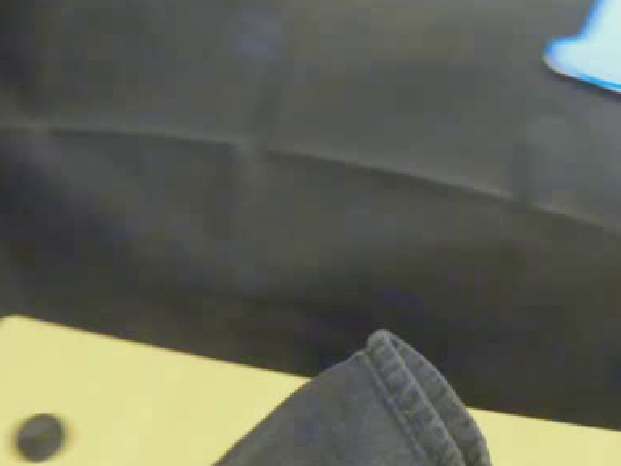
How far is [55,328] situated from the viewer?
532 millimetres

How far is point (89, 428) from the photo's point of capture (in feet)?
1.366

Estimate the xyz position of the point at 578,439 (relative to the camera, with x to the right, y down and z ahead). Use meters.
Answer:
(0.283, 0.247, 0.454)

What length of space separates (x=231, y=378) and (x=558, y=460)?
1.149 ft

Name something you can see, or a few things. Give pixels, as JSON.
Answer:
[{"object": "black cloth booth wall", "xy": [410, 195]}]

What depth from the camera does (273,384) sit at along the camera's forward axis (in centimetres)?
49.8

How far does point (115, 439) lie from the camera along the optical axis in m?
0.409

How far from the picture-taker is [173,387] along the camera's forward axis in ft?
1.567

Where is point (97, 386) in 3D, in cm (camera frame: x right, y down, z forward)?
(-22.0, 15.0, 46.4)

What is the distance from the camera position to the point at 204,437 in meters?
0.425

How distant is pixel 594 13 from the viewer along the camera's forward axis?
15.81 inches

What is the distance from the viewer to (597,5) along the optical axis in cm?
39.8
